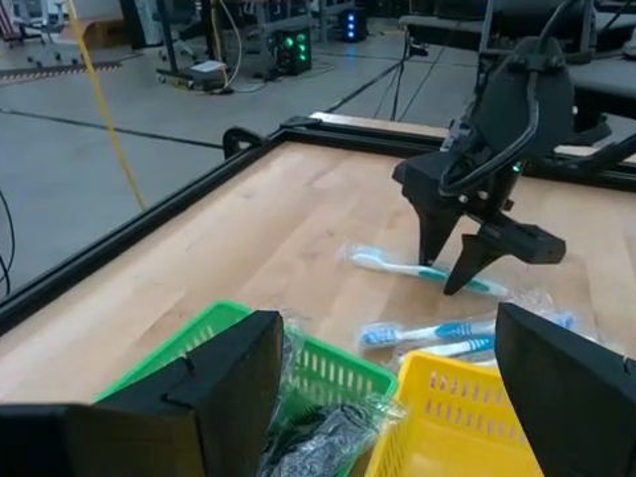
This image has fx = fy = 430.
- If the robot was trying to centre the yellow tray at (457, 439), did its aim overshoot to the right? Format: JSON
- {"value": "no"}
- Assuming grippers parked at each side edge of the image and the closer one picks things up, will the right gripper pick up the yellow tray at (457, 439)? Format: JSON
- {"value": "yes"}
